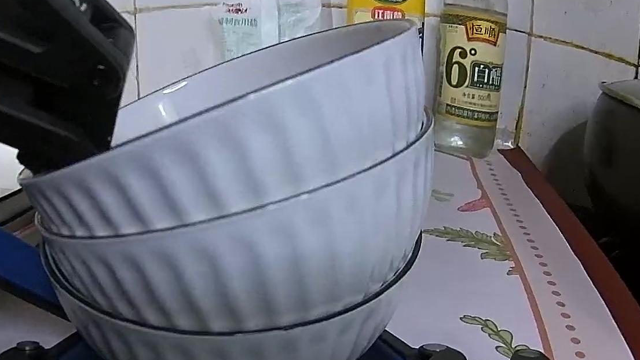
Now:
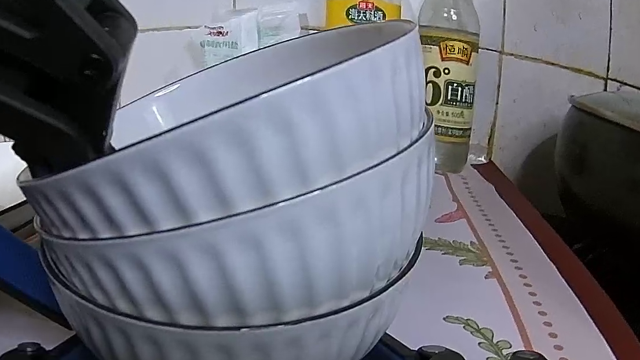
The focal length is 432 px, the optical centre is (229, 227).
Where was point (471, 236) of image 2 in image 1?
[494, 227]
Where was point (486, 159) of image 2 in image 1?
[513, 145]
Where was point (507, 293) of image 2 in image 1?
[529, 291]
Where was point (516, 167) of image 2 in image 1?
[544, 154]
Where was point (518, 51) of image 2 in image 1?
[547, 33]
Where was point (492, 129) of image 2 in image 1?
[519, 114]
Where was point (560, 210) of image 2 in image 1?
[587, 201]
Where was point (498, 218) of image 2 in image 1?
[523, 209]
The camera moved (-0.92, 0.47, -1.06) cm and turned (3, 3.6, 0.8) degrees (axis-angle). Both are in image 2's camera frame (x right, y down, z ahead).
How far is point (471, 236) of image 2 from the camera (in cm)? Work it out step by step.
In image 1: (494, 227)
Lens distortion: too large to triangulate
Depth ≈ 26.6 cm
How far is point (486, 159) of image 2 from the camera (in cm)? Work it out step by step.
In image 1: (513, 145)
Lens distortion: too large to triangulate
Depth ≈ 43.0 cm
